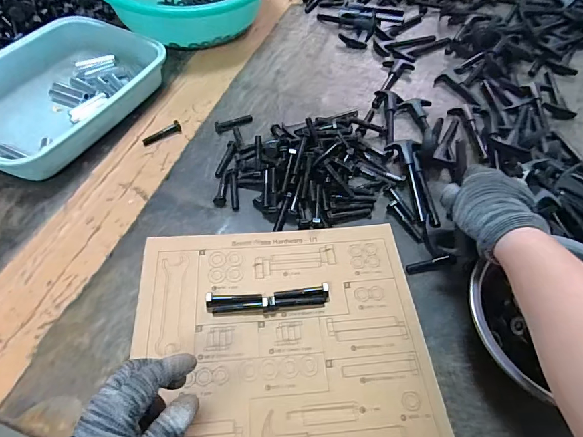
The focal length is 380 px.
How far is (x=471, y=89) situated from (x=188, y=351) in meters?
0.626

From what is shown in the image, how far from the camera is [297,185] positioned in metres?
0.509

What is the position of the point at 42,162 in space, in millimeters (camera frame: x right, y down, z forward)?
(-331, -75, 510)

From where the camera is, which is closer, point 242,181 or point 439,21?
point 242,181

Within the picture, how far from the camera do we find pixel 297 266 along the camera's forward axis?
1.490ft

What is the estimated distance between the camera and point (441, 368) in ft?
1.317

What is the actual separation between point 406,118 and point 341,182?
204mm

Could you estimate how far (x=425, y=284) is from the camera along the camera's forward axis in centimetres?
45.5

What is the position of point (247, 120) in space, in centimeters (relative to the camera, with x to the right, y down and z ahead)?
(-7.0, -15.6, 61.1)

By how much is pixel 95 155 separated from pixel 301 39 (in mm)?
455

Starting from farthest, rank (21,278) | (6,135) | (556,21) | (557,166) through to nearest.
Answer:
(556,21) → (6,135) → (557,166) → (21,278)

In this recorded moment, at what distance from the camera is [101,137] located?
0.571 meters

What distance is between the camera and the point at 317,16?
0.822m

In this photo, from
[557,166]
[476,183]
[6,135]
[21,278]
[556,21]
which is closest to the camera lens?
[476,183]

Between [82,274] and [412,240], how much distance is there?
405 mm

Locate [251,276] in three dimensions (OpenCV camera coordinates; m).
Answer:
(-0.047, 0.067, 0.442)

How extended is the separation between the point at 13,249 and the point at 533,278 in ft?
1.840

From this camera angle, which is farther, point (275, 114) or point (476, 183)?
point (275, 114)

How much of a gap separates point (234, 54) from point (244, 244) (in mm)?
443

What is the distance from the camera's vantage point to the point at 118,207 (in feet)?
1.681

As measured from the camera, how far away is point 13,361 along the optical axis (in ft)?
1.290

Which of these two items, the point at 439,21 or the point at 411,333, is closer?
the point at 411,333

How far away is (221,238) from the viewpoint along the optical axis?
1.541 feet
